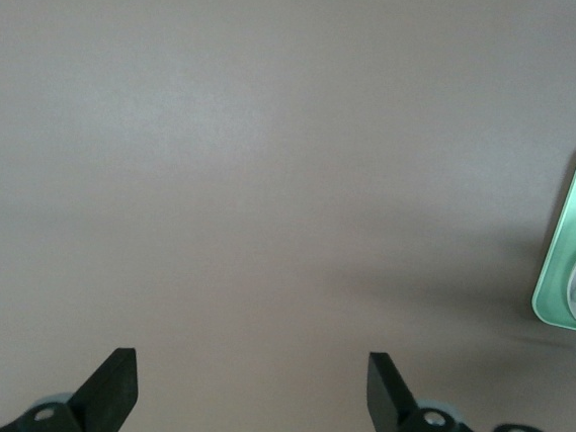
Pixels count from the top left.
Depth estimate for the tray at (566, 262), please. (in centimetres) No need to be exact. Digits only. 56
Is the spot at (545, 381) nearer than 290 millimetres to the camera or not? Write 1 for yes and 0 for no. 0
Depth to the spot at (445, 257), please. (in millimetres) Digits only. 574
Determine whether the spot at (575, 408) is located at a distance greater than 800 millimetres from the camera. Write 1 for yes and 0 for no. 0
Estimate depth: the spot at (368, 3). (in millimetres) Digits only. 534
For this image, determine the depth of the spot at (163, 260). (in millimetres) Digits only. 590
